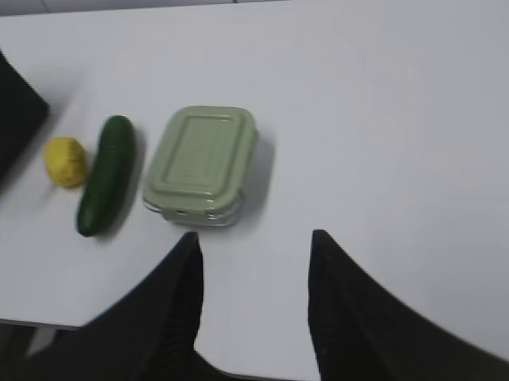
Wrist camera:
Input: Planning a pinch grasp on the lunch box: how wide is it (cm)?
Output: 10.3 cm
